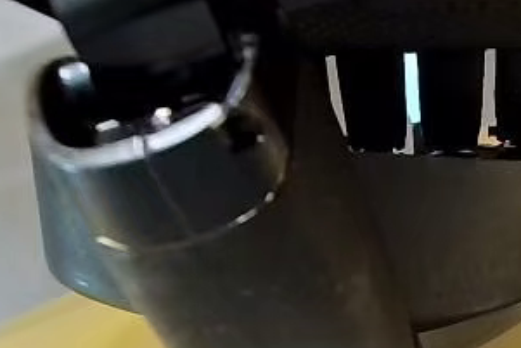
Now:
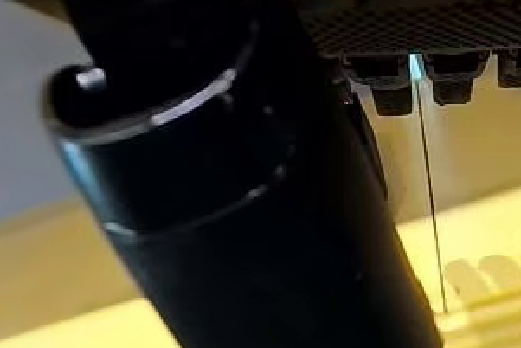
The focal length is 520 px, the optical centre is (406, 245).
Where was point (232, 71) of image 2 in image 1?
on the gripper
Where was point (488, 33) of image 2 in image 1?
on the gripper
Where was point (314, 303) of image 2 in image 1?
on the gripper
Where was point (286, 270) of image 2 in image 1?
on the gripper
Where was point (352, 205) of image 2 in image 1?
on the gripper
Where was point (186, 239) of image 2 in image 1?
on the gripper
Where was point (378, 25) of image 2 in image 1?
on the gripper
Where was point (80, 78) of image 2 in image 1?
on the gripper
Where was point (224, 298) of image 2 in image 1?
on the gripper
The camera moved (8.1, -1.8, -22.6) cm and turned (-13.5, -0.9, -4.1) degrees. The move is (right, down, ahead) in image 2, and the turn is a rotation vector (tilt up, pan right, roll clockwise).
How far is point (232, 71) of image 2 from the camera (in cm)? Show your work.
Same point in image 1: it moves with the camera, so can't triangulate
Estimated depth ≈ 5.4 cm
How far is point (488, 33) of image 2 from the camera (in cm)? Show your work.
Same point in image 1: it moves with the camera, so can't triangulate
Estimated depth ≈ 7.2 cm
